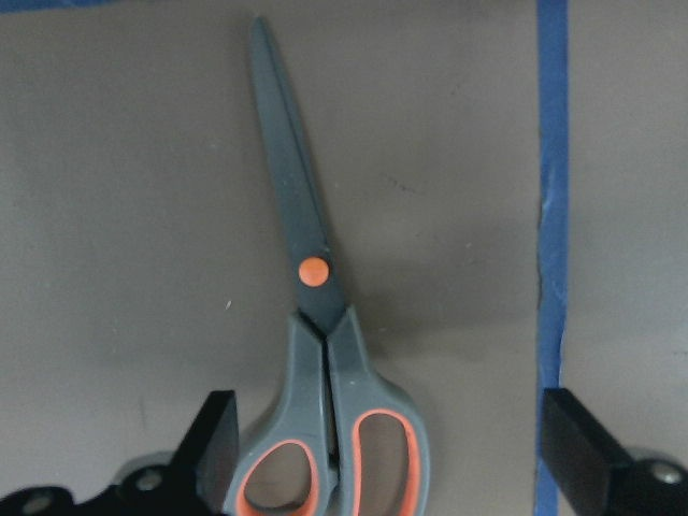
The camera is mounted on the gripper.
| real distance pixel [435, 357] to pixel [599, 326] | 6 centimeters |
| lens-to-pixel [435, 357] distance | 18 centimeters |
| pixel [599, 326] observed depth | 18 centimeters |
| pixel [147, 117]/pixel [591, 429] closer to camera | pixel [591, 429] |
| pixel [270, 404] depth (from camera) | 18 centimeters |
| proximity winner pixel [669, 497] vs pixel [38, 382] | pixel [669, 497] |
